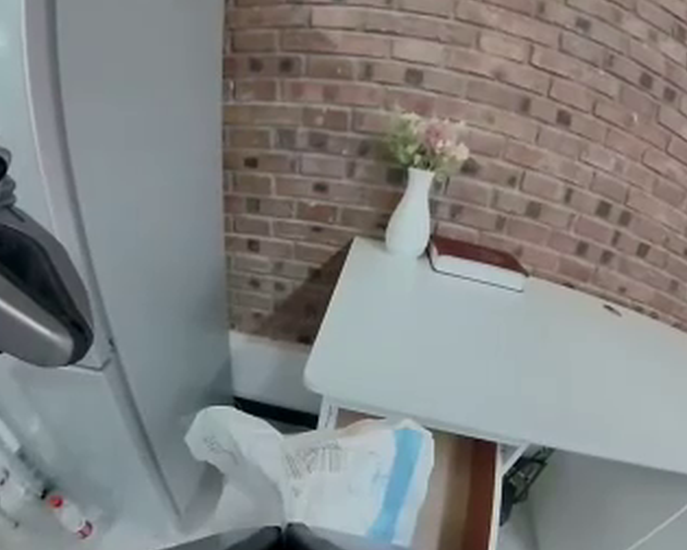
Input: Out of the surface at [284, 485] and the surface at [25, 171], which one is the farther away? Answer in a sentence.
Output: Of the surface at [284, 485] and the surface at [25, 171], the more remote from the camera is the surface at [25, 171].
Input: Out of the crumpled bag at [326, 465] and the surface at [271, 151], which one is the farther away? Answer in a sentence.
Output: Of the crumpled bag at [326, 465] and the surface at [271, 151], the more remote from the camera is the surface at [271, 151].
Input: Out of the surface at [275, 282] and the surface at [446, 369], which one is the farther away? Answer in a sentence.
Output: Of the surface at [275, 282] and the surface at [446, 369], the more remote from the camera is the surface at [275, 282].
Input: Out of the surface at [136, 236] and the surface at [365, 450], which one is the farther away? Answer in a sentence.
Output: Of the surface at [136, 236] and the surface at [365, 450], the more remote from the camera is the surface at [136, 236].
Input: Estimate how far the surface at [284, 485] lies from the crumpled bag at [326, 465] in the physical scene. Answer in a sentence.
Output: The direct distance between the crumpled bag at [326, 465] and the surface at [284, 485] works out to 0.019 m.
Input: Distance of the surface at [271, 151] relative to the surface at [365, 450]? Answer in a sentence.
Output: From the surface at [365, 450] to the surface at [271, 151] it is 0.894 m.
